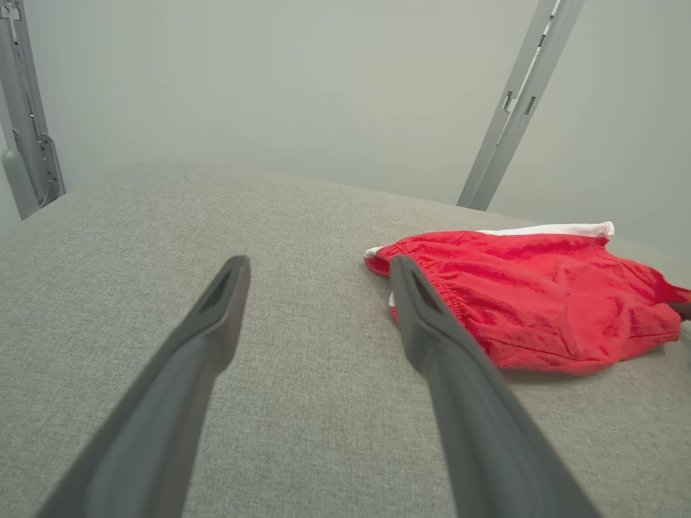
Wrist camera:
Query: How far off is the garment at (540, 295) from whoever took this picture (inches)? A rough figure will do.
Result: Depth: 10 in.
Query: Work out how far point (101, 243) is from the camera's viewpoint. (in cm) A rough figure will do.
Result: It's 29 cm away.
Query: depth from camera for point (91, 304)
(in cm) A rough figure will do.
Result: Around 23 cm.
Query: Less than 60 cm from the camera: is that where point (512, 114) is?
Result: Nope
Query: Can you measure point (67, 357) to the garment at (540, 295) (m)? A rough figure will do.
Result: That's roughly 0.32 m.
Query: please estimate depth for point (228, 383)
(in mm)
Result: Roughly 211 mm from the viewpoint.
